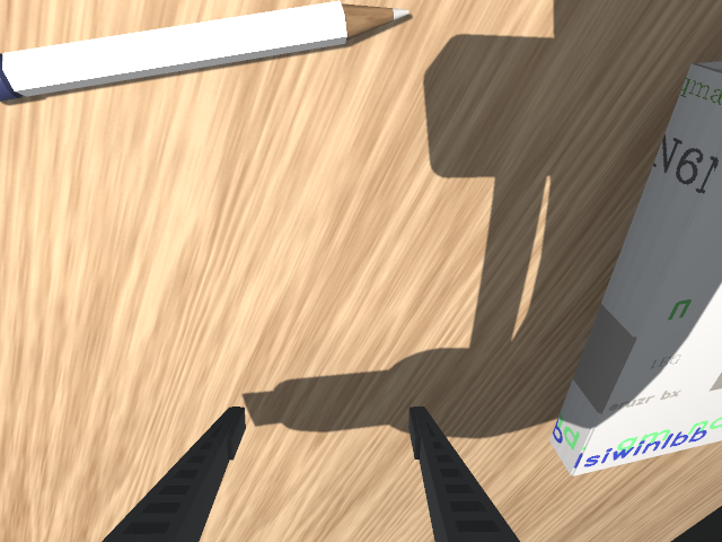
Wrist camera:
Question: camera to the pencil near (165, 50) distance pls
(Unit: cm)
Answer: Approx. 10.5 cm

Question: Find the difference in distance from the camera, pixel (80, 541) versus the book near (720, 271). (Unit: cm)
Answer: Approx. 5.2 cm

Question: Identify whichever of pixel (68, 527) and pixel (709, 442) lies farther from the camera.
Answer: Pixel (709, 442)

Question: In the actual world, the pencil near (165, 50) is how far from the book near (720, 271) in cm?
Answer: Approx. 19.5 cm

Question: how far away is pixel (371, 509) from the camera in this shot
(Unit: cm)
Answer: Approx. 26.8 cm

